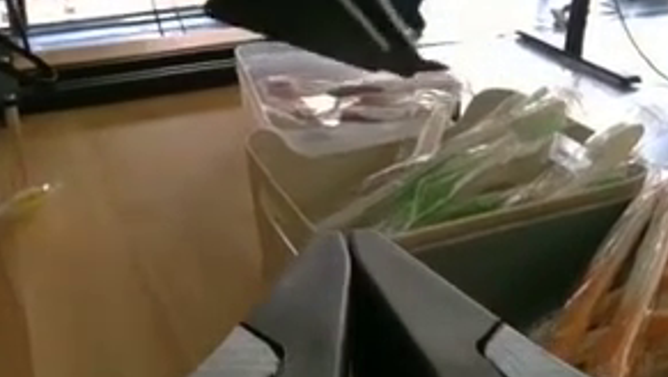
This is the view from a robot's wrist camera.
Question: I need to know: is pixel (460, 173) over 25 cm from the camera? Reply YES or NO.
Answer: YES.

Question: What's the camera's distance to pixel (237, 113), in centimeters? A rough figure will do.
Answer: 66 cm.

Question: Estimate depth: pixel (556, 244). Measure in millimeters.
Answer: 362 mm.

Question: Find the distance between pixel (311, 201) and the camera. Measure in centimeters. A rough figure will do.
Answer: 46 cm.

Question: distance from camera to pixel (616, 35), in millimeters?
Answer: 3576 mm.

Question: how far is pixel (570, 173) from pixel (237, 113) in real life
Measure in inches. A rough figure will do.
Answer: 13 in.

